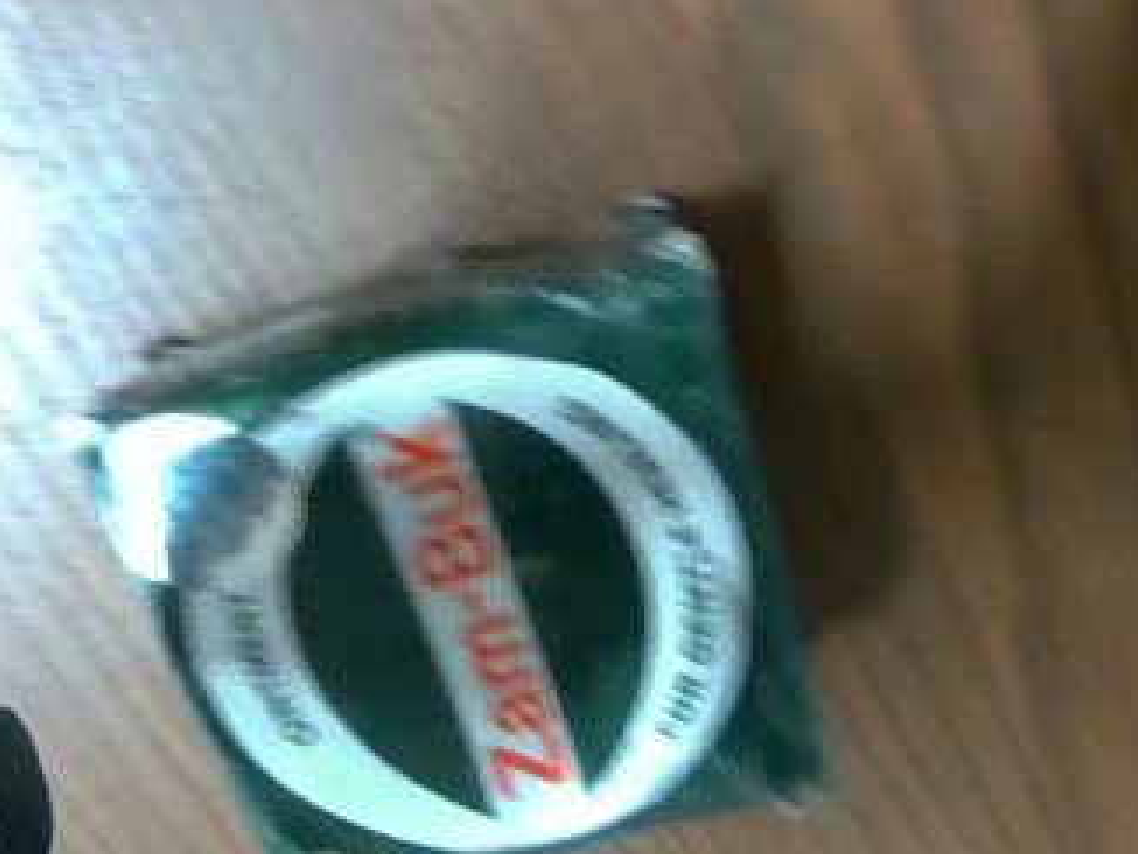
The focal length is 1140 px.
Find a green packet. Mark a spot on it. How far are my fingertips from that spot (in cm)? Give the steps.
Where the fingertips would meet: at (586, 779), depth ~ 9.5 cm
Green packet: at (439, 523), depth ~ 10.9 cm
Ahead = object depth - fingertip depth = 10.9 - 9.5 = 1.4 cm
Right of the fingertips ~ -1.4 cm
Down from the fingertips ~ -1.9 cm
Distance = sqrt(ahead**2 + right**2 + down**2) = sqrt(1.4**2 + (-1.4)**2 + (-1.9)**2) = 2.7 cm
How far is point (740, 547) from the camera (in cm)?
11.4
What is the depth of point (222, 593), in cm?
10.9
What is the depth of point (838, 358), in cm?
13.6
